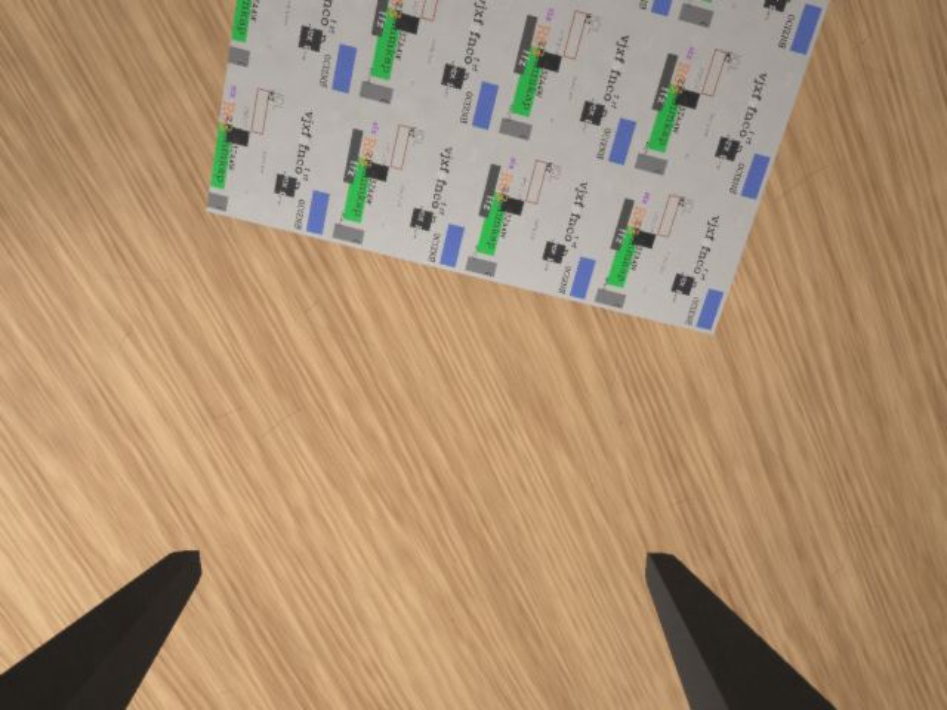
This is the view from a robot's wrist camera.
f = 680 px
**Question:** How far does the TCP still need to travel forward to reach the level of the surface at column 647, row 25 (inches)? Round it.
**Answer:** 11 inches

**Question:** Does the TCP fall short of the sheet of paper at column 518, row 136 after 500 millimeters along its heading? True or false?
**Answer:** false

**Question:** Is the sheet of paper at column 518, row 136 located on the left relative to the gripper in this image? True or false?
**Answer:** false

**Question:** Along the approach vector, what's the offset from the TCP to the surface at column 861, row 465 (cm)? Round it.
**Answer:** 27 centimeters

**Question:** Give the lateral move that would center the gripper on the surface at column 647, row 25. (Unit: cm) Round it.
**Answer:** right: 10 centimeters

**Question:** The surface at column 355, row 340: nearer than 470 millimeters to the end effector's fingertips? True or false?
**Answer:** true

